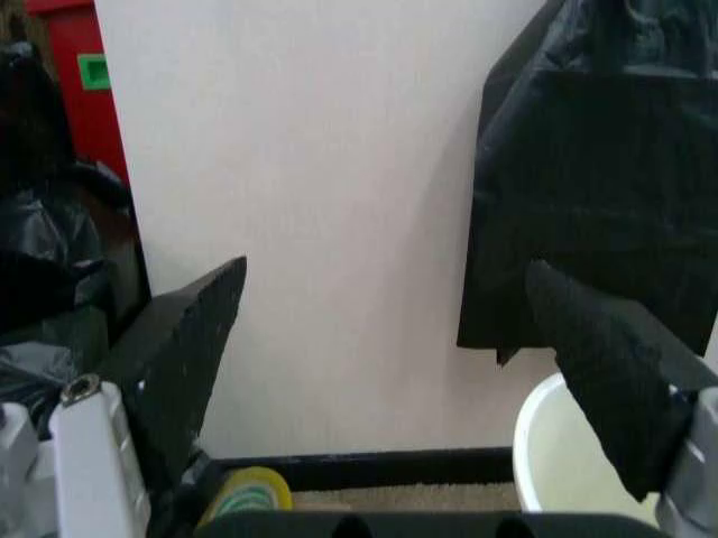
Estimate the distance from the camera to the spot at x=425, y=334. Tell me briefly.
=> Around 0.535 meters.
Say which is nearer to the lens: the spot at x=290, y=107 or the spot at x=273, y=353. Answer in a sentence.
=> The spot at x=290, y=107 is in front.
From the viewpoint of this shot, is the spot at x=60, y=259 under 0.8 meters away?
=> yes
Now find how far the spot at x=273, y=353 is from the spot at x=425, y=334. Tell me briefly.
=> ~0.228 meters
